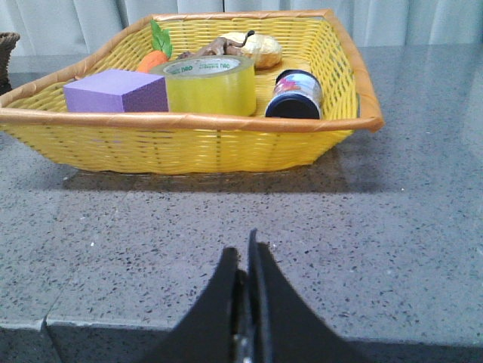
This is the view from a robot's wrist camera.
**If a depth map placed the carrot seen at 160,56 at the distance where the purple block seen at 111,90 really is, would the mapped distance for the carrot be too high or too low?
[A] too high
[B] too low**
B

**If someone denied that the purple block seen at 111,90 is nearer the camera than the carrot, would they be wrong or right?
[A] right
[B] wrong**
B

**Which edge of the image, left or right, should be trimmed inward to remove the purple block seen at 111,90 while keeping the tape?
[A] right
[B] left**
B

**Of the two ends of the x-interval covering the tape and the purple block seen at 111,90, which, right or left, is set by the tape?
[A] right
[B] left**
A

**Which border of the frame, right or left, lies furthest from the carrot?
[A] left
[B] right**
B

